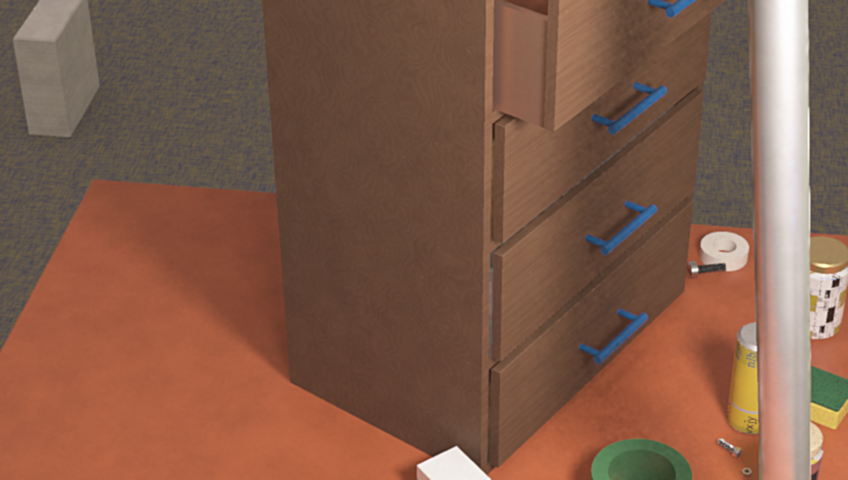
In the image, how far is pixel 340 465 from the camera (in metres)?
2.009

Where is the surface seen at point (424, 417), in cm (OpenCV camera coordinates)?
(0.1, 20.5, 199.1)

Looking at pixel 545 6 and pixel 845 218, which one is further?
pixel 845 218

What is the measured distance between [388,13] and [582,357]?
0.555 meters

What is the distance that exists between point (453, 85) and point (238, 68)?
9.085 ft

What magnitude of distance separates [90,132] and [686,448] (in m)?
2.467

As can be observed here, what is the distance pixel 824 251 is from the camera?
84.19 inches

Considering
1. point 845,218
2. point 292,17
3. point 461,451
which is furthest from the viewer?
point 845,218

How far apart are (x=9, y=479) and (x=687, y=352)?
84.1cm

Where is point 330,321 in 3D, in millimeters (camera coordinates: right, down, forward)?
(-109, 95, 2016)

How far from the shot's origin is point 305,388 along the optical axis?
6.938 feet

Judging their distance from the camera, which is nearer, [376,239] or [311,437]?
[376,239]

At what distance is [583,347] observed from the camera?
203.9 centimetres

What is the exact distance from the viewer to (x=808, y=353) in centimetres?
160.1

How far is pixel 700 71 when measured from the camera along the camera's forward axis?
80.30 inches

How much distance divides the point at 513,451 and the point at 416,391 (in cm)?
13.5

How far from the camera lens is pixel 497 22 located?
5.419ft

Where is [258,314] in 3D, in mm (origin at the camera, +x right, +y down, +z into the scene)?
(-215, 97, 2240)

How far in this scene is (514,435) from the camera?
6.513 feet

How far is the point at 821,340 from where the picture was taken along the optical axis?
218.5cm

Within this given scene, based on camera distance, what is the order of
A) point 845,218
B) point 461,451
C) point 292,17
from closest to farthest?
point 292,17, point 461,451, point 845,218

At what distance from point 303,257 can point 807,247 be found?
0.656 metres

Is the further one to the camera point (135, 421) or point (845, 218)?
point (845, 218)
